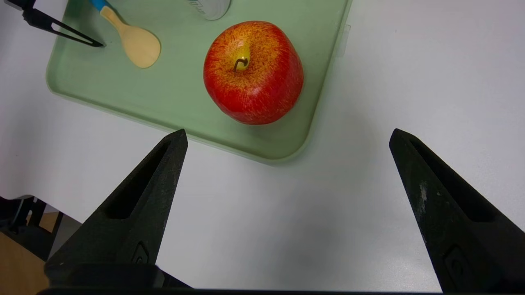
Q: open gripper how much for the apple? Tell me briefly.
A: The real width of the apple is roughly 7.1 cm.
